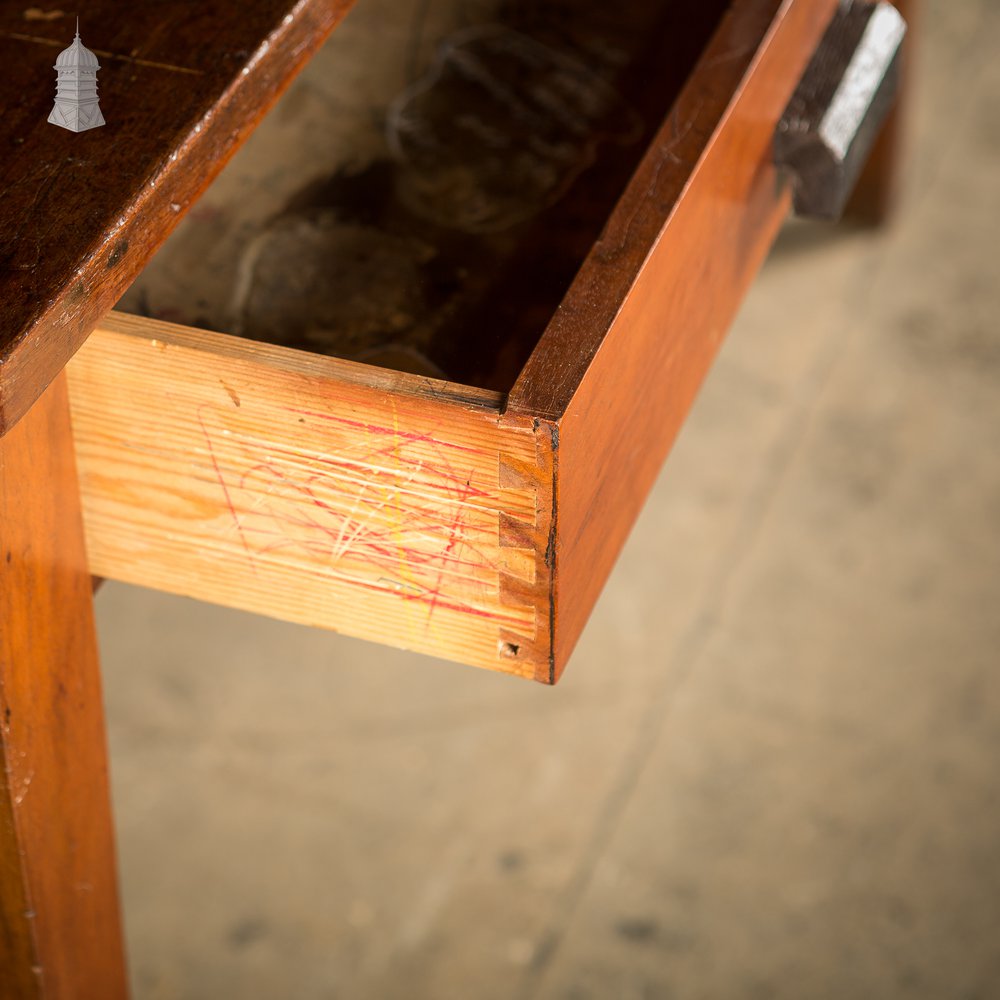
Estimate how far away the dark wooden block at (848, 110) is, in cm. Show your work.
Endpoints: (890, 4), (794, 213)
Physical span ≈ 10.3 cm
Span in the image = √((890 - 794)² + (213 - 4)²) = 230 px
Focal length ≈ 3180 px
Distance from the camera = focal length × physical span / span in the image = 3180 × 10.3 / 230 = 142.4 cm
